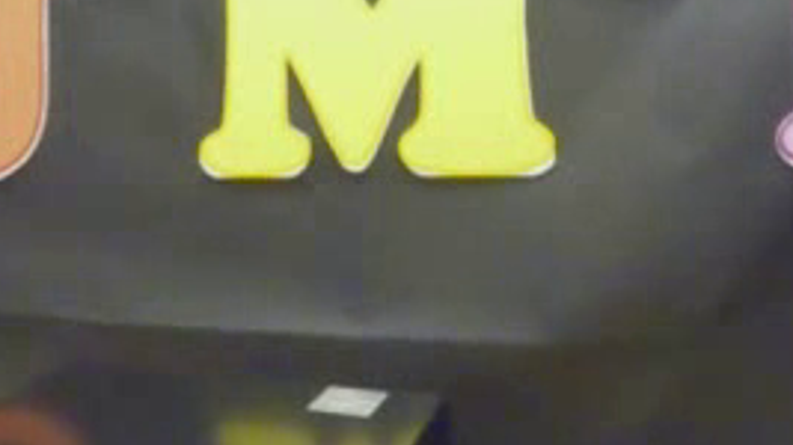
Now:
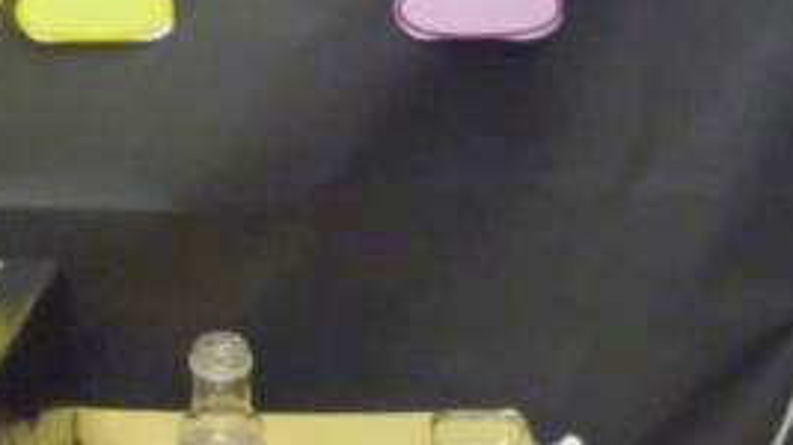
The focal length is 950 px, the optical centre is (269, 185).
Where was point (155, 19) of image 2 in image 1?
[538, 153]
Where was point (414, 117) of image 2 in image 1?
[792, 246]
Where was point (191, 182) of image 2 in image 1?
[579, 314]
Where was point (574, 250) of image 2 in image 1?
out of view
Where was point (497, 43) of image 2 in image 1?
out of view
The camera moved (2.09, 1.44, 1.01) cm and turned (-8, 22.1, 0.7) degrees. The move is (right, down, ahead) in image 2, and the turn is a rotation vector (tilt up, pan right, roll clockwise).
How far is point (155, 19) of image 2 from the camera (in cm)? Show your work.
Match in image 1: (538, 153)
Lens distortion: too large to triangulate
Depth by eye ≈ 86.3 cm
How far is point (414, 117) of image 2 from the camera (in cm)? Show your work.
Match in image 1: (792, 246)
Lens distortion: too large to triangulate
Depth by eye ≈ 87.8 cm
